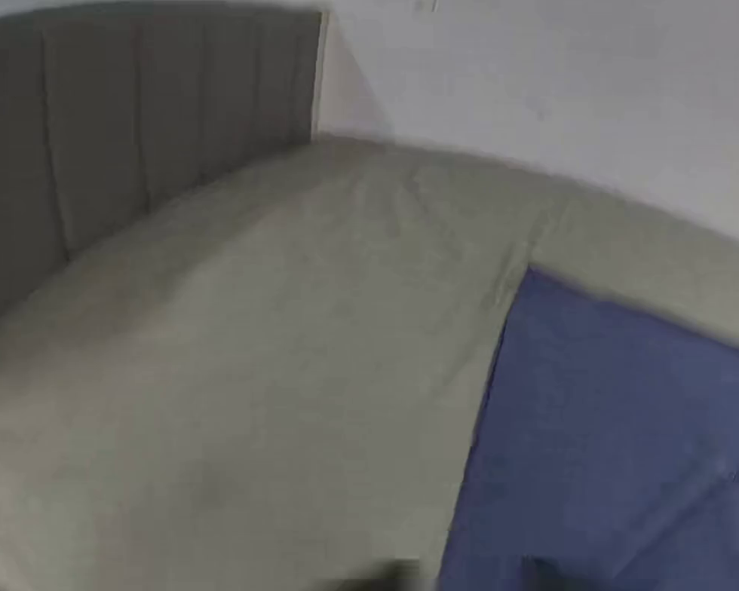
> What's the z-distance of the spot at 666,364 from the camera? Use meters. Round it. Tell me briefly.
The spot at 666,364 lies at roughly 0.36 m from the camera.
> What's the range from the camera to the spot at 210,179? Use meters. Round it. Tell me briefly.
From where the picture was taken, the spot at 210,179 is about 0.75 m away.
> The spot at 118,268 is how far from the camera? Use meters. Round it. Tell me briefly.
Seen from the camera, the spot at 118,268 lies at a depth of 0.46 m.
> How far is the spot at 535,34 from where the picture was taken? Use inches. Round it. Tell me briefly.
The distance between the lens and the spot at 535,34 is 36 in.
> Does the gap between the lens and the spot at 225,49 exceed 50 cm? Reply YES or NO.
YES
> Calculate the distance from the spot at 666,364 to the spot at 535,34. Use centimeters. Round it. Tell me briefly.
A string stretched from the spot at 666,364 to the spot at 535,34 would measure 93 cm.
